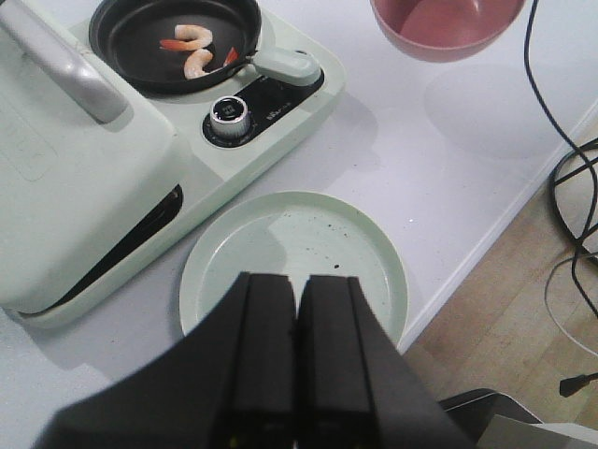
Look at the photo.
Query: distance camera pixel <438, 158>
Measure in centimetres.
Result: 47.1cm
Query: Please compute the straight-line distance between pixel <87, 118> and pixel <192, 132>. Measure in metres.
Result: 0.102m
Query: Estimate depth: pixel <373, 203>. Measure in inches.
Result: 17.4in
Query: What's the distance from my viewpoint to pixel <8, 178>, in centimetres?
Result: 31.0cm
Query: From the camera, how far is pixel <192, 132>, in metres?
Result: 0.406m
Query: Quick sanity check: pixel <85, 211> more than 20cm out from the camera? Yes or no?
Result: yes
